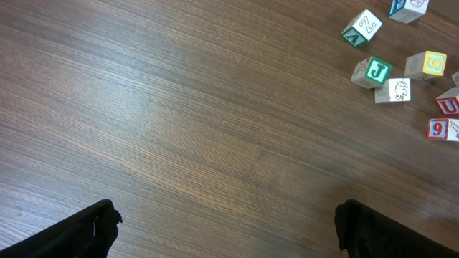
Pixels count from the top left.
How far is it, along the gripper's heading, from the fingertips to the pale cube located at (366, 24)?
The pale cube located at (366, 24): 265 mm.
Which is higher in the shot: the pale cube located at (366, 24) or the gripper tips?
The pale cube located at (366, 24) is higher in the shot.
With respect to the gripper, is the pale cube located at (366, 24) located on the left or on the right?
The pale cube located at (366, 24)? right.
